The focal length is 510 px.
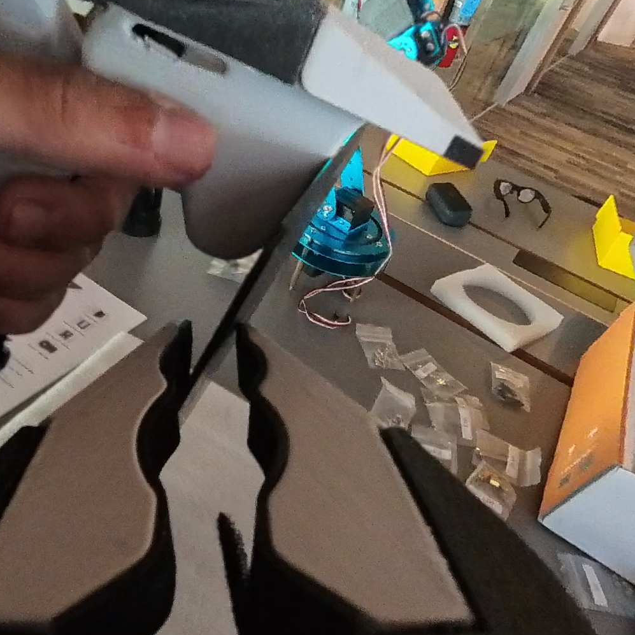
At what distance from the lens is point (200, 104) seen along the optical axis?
11.9cm

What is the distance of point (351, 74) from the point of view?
11.7 centimetres

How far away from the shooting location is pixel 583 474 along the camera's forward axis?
42.4cm

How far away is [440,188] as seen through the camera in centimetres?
157.0

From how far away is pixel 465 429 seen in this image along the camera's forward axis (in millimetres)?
501

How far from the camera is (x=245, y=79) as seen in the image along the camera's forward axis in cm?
11.8

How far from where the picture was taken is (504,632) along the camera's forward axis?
2.50 inches

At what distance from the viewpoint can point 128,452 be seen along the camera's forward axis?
0.267 ft
